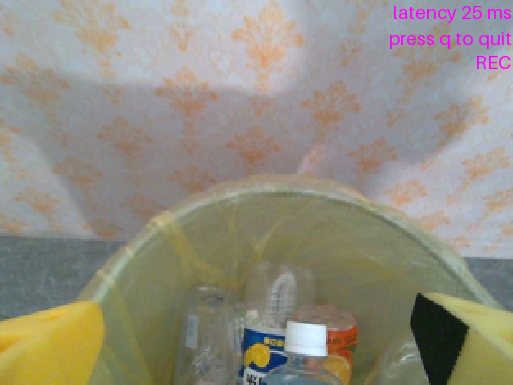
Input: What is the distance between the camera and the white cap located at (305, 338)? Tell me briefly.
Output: Depth: 22.3 centimeters.
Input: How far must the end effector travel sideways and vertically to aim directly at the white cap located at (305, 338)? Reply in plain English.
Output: 3.5 centimeters to the right and 11.8 centimeters down, then it's aligned.
